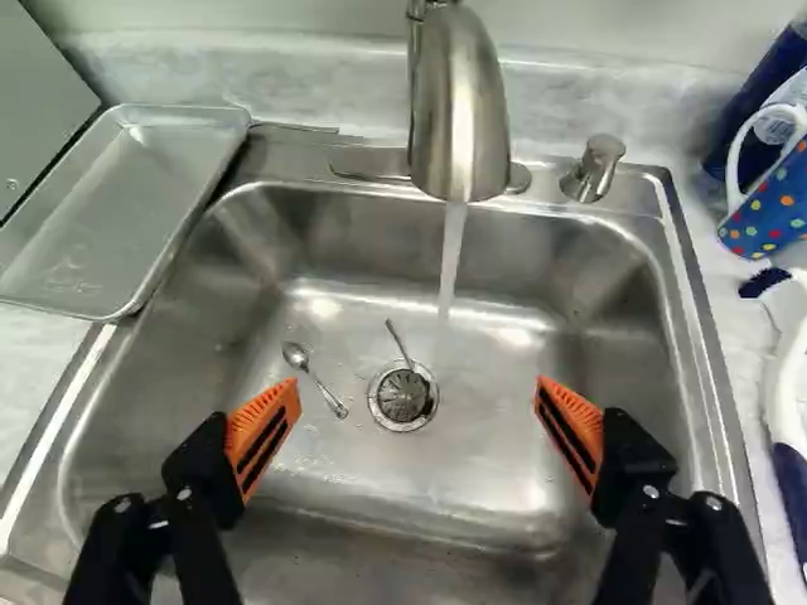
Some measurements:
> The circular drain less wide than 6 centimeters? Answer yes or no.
no
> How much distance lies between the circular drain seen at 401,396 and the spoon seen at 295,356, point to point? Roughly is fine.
Around 18 centimeters, point to point.
